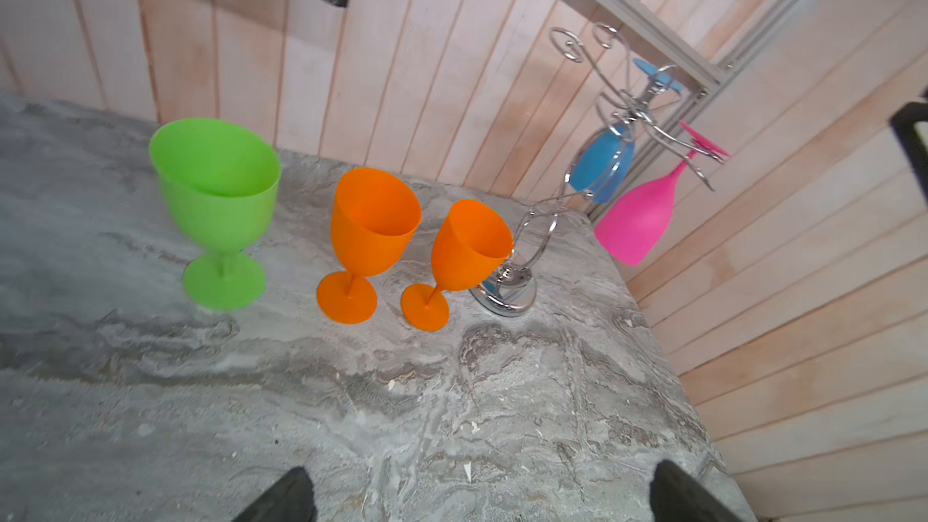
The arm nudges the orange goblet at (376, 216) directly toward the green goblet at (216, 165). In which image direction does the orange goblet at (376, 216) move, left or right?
left
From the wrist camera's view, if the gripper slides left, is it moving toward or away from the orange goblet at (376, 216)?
toward
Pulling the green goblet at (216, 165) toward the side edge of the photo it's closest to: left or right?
left
